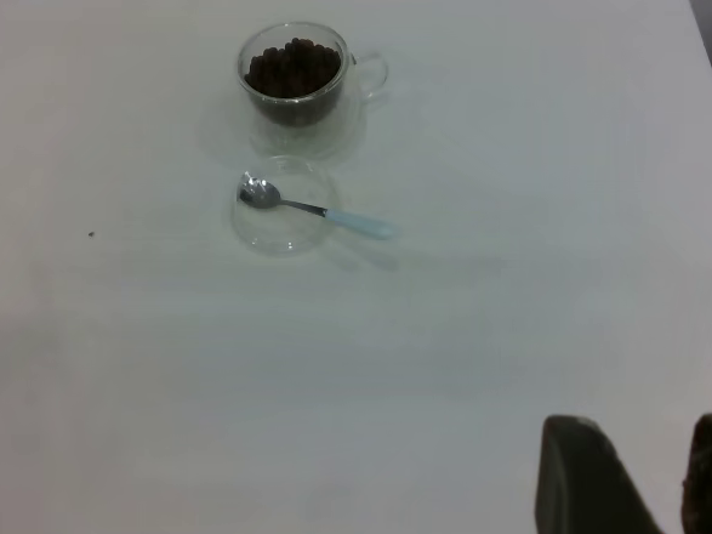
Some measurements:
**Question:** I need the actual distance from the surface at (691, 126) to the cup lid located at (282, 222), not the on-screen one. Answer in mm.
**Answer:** The distance is about 337 mm.

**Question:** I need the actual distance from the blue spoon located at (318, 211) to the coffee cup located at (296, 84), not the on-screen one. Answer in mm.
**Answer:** The distance is about 100 mm.

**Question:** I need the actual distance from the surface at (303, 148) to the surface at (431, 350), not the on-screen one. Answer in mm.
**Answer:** The distance is about 208 mm.

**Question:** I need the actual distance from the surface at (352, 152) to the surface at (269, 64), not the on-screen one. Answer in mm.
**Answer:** The distance is about 95 mm.

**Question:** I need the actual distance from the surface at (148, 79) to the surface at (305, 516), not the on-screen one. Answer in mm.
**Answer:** The distance is about 410 mm.

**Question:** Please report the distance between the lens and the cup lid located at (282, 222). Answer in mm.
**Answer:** About 573 mm.

